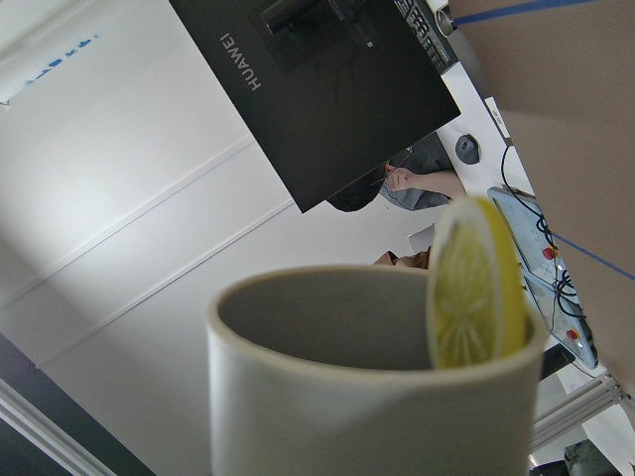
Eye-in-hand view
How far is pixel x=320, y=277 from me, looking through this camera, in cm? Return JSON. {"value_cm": 15.1}
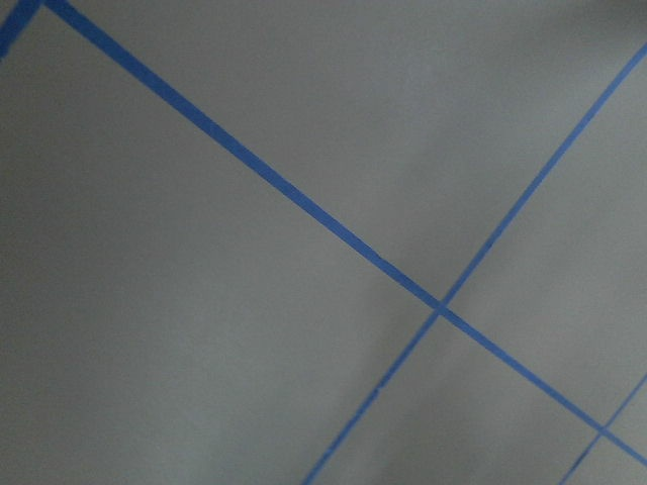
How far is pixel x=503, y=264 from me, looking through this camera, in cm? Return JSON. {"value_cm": 48.2}
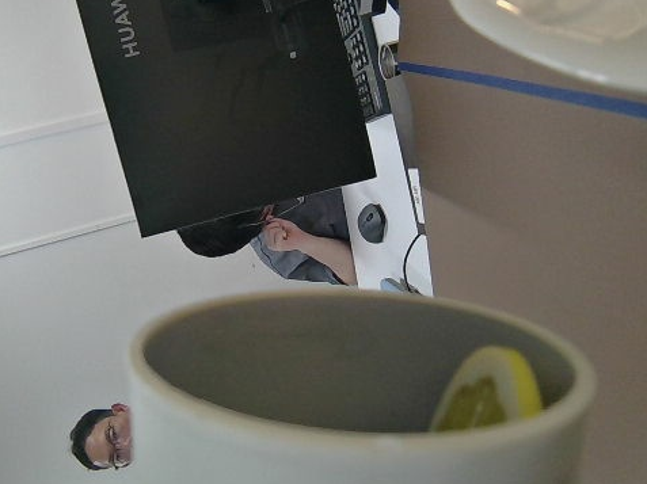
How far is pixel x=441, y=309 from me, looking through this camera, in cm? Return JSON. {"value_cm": 15.0}
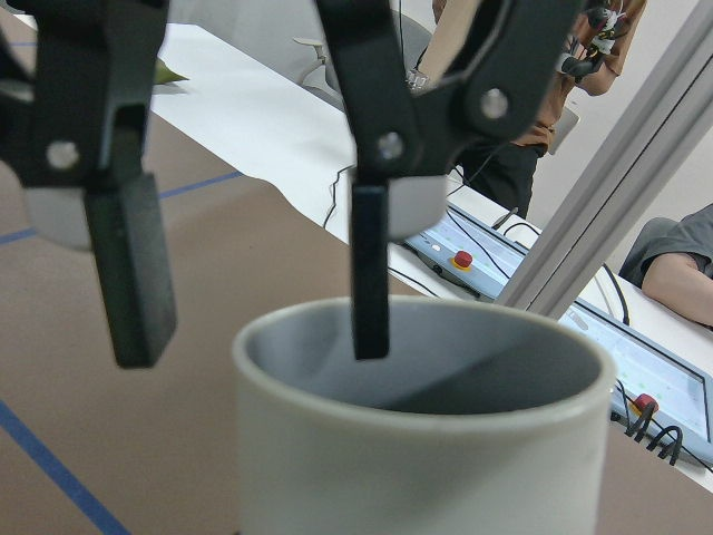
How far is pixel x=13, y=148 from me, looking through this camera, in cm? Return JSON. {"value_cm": 9.4}
